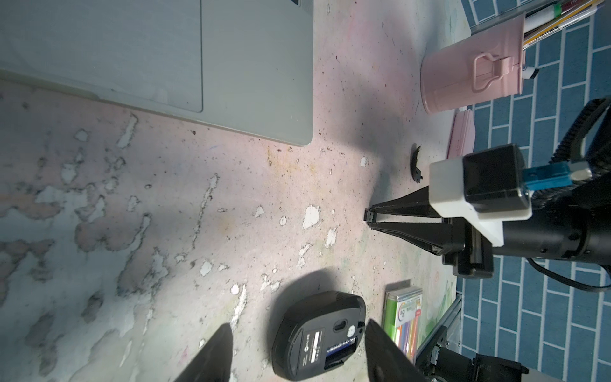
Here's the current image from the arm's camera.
[request] Give me the difference in range between the spot at (461, 111) and the spot at (245, 254), the first being farther.
[reply] About 13.8 in
[request] Not the pixel distance, the real one: how far is the spot at (245, 254) from the spot at (153, 141)?
[reply] About 3.2 in
[request] What's the length of the vector from the spot at (335, 200) to the spot at (77, 325)?
[reply] About 7.2 in
[request] Let me know the depth of the spot at (413, 32).
[reply] About 12.5 in
[request] Distance of the spot at (291, 246) from camera < 8.6 in?
[reply] Yep
[request] Could you check which is nearer to the camera, the spot at (335, 200) or the spot at (153, 141)?
[reply] The spot at (153, 141)
[request] What is the distance between the camera and the spot at (77, 325)?
[reply] About 3.6 in
[request] Give the 3D distance separating the spot at (413, 32) and the spot at (291, 246).
[reply] About 13.9 in
